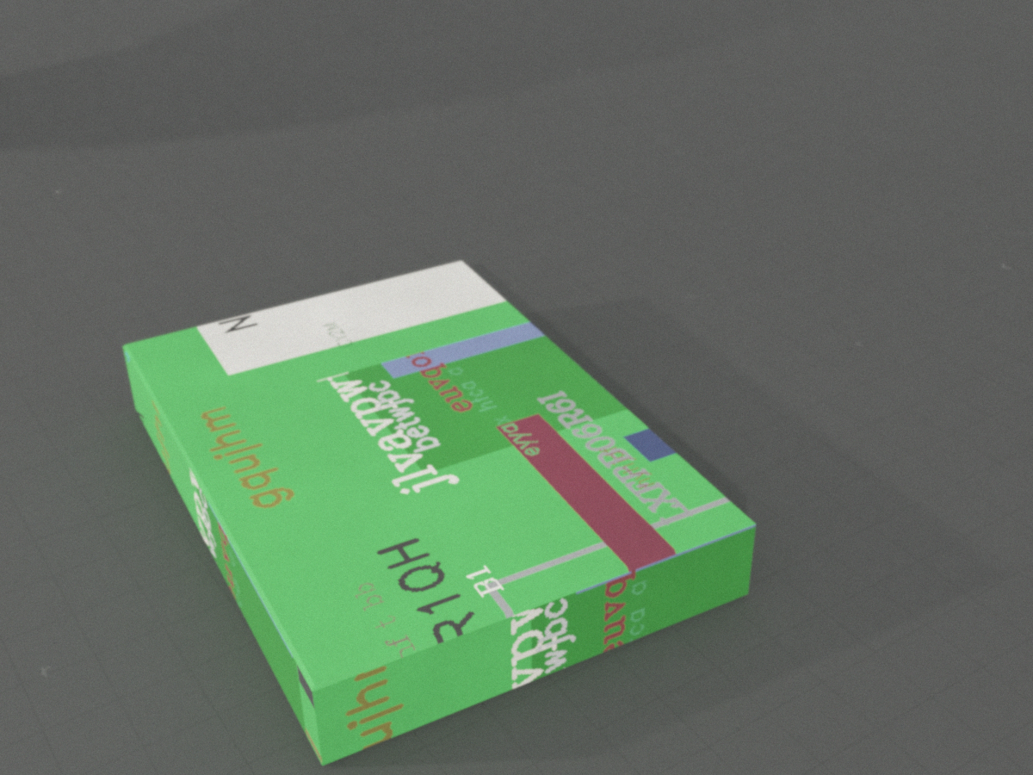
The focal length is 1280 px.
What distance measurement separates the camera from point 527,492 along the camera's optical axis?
27.4 centimetres

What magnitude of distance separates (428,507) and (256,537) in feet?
0.12

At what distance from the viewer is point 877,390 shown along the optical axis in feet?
1.13

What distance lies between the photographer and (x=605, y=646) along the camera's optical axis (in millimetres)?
260

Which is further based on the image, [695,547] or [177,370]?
[177,370]

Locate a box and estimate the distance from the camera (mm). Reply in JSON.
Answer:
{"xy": [425, 499], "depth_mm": 272}

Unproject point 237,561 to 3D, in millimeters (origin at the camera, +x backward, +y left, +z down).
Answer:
(-261, 57, 35)

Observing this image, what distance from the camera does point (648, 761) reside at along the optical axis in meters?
0.24

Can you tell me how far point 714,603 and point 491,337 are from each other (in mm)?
95

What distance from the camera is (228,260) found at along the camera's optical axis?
41.4 cm

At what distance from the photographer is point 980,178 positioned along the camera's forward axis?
46.2 centimetres

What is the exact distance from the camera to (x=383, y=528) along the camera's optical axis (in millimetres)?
264

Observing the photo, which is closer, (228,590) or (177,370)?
(228,590)

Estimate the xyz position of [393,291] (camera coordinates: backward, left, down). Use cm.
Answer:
(-35.1, 3.4, -2.6)

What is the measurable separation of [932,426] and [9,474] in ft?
0.77

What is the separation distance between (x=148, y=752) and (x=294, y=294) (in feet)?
0.59

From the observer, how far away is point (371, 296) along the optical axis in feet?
1.14

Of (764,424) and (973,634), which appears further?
(764,424)
